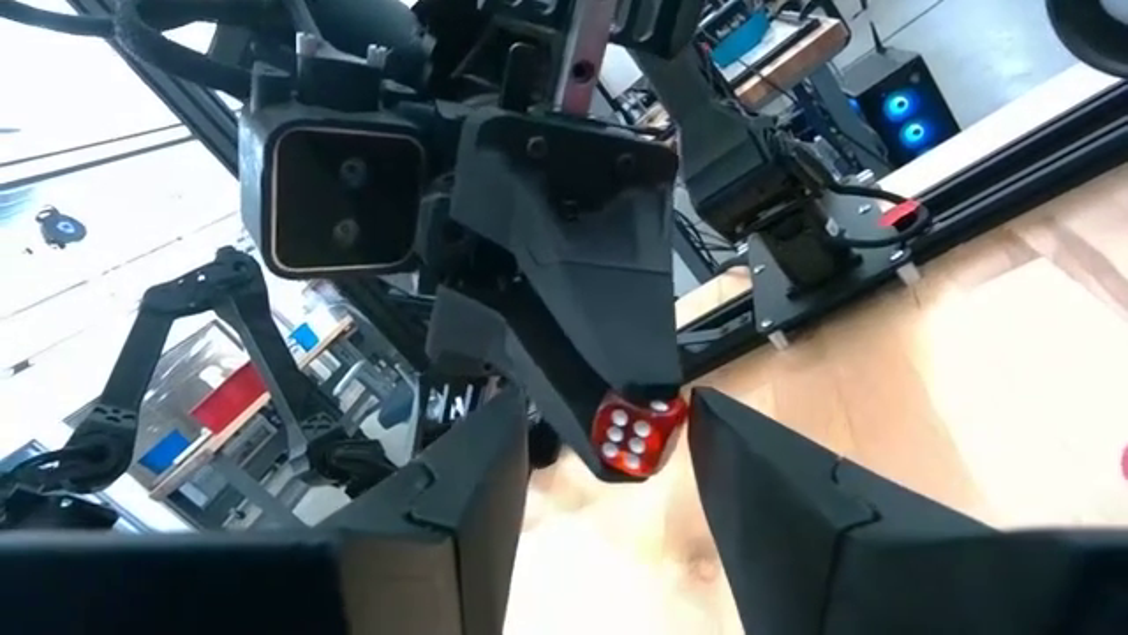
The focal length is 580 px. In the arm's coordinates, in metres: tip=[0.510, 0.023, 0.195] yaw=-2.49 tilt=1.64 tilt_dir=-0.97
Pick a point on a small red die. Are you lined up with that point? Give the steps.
Small red die: pixel (638, 438)
Spot straight below the gripper: (629, 425)
Error right in the image: about 0.000 m
Error up in the image: about 0.000 m
Image right, in the arm's axes = (cos(yaw), sin(yaw)) = (cos(-2.49), sin(-2.49)) = (-0.795, -0.606)
Image up, in the arm's axes = (-sin(yaw), cos(yaw)) = (0.606, -0.795)
Move = error right * image right + error up * image up = 0.000 * (-0.795, -0.606) + 0.000 * (0.606, -0.795) = (0.000, 0.000) m
Target = tip + move = (0.510, 0.023) + (0.000, 0.000) = (0.510, 0.023) m
Length of the move = sqrt(0.000^2 + 0.000^2) = 0.000 m
Lined up (within 0.02 m)? 0.000 < 0.02, so yes
